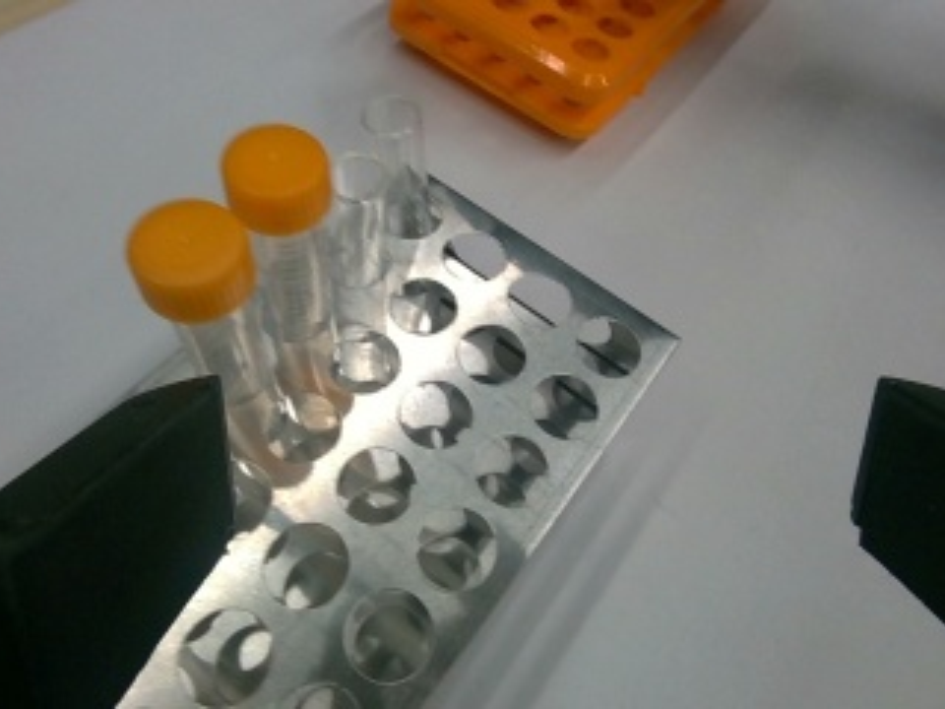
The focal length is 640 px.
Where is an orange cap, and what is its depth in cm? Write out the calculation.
Position in the image: (190, 261)
Edge pixels: (172, 201), (210, 316)
Size in pixels = √((210 − 172)² + (316 − 201)²) = 121 px
Real size ≈ 2.2 cm
Distance = focal length × real size / size in pixels = 640 × 2.2 / 121 = 11.6 cm
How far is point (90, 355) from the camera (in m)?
0.234
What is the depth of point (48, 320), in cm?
23.9
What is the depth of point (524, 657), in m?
0.207
